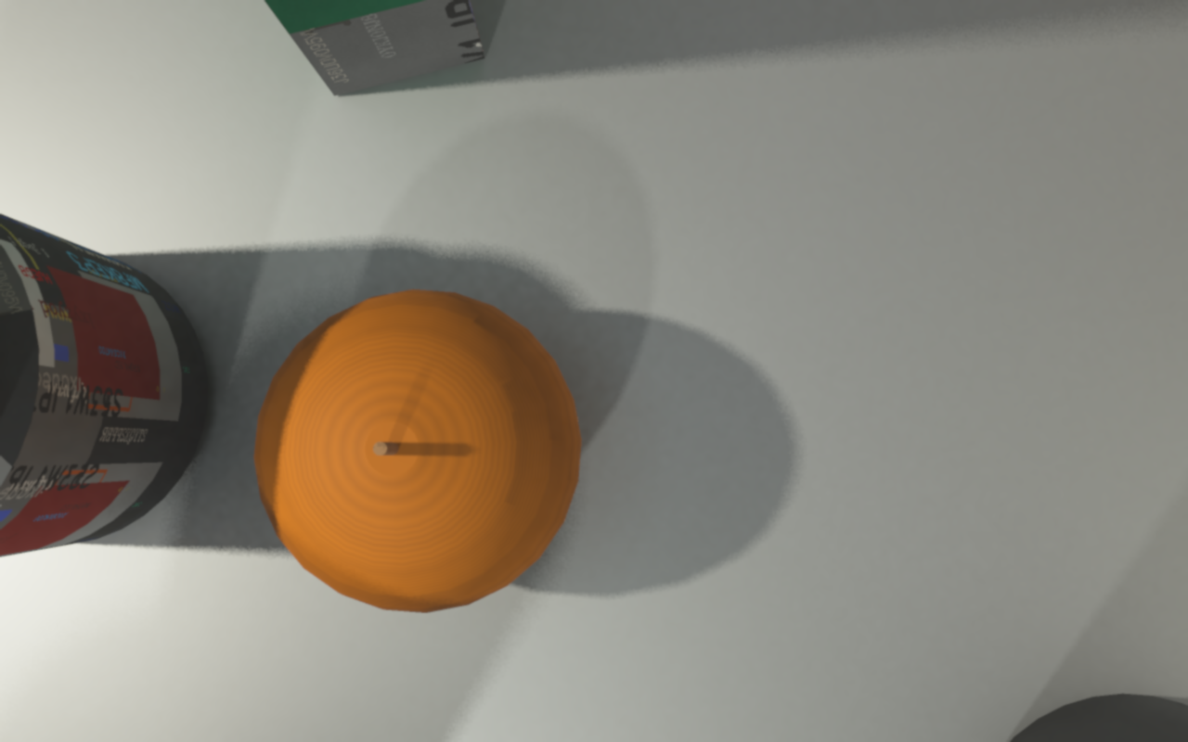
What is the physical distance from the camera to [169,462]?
22.9 centimetres

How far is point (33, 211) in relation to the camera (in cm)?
25.2

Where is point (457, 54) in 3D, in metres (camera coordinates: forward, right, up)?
(0.248, -0.036, 0.083)

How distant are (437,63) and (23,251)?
0.376ft

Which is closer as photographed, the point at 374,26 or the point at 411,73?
the point at 374,26

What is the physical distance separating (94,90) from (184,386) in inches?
3.59

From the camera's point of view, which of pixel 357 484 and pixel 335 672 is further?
pixel 335 672

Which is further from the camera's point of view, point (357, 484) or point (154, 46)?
point (154, 46)

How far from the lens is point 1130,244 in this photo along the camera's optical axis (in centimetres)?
25.1

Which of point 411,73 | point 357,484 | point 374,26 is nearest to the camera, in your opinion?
point 357,484

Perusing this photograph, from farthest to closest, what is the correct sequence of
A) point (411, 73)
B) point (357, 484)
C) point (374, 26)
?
point (411, 73)
point (374, 26)
point (357, 484)

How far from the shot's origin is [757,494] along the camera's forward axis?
24.6 cm

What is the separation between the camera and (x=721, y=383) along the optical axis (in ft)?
0.814

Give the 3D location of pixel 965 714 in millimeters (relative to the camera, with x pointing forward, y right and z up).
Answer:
(241, 95, -88)

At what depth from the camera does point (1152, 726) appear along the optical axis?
21.5 cm

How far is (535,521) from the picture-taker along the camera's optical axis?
194mm

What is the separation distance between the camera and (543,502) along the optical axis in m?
0.194

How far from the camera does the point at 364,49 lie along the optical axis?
0.232 metres

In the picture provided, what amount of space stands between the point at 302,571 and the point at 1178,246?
246 millimetres

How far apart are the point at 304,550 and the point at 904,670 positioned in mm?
153

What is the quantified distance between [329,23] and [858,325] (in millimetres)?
151

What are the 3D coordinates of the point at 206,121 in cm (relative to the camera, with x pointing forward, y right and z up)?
(25.4, -10.4, 6.7)

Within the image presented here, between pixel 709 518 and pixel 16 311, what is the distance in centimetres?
16.1
